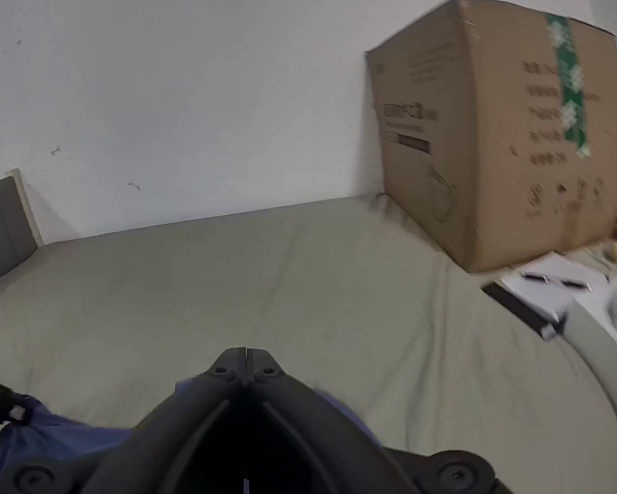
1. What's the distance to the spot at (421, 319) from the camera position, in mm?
464 mm.
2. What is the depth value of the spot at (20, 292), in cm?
61.5 cm.
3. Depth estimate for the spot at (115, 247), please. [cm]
88.8 cm.
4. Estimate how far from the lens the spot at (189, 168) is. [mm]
1009 mm.
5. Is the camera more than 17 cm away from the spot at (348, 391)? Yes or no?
Yes.
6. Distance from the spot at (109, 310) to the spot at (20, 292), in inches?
16.5 in.
